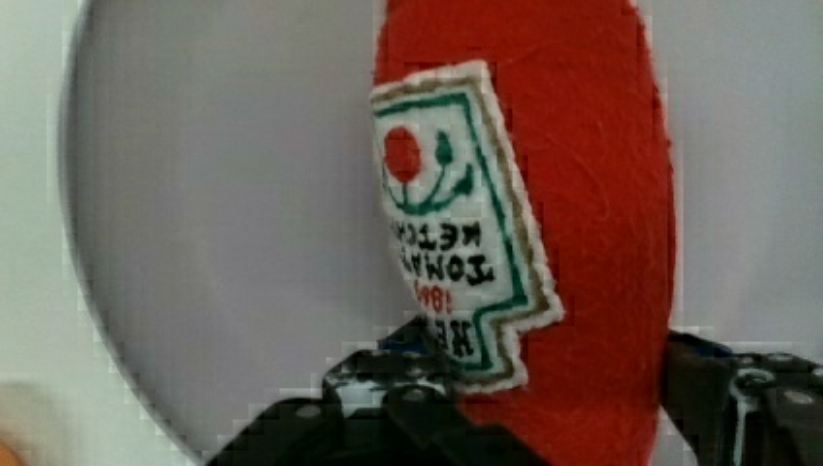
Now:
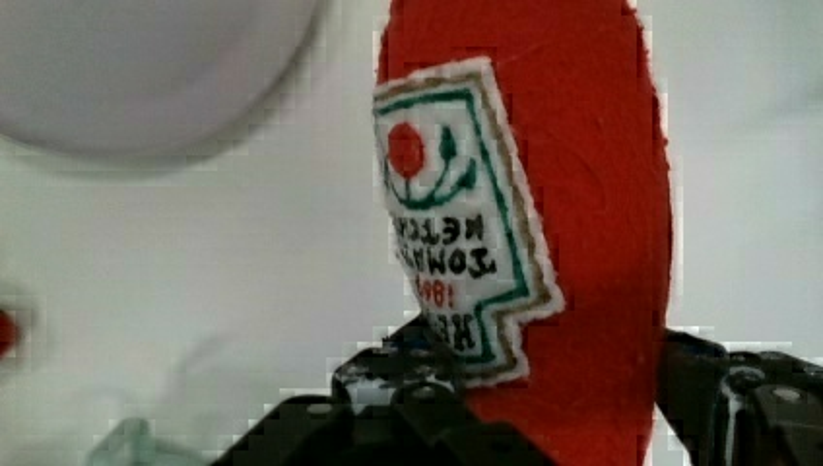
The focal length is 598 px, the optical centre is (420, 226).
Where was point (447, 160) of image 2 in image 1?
moved
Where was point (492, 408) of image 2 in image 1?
moved
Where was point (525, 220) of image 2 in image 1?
moved
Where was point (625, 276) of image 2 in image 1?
moved
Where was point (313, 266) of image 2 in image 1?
out of view
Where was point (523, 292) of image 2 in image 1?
moved
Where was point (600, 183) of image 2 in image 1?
moved
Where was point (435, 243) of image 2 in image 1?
moved
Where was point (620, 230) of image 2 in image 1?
moved
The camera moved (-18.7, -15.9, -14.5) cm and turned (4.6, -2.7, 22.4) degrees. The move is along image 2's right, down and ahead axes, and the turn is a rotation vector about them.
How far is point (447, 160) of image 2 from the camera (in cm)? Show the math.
In image 1: it moved, so can't triangulate
Depth by eye: about 11.7 cm
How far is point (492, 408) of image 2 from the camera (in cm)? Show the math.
In image 1: it moved, so can't triangulate
Depth by eye: about 12.8 cm
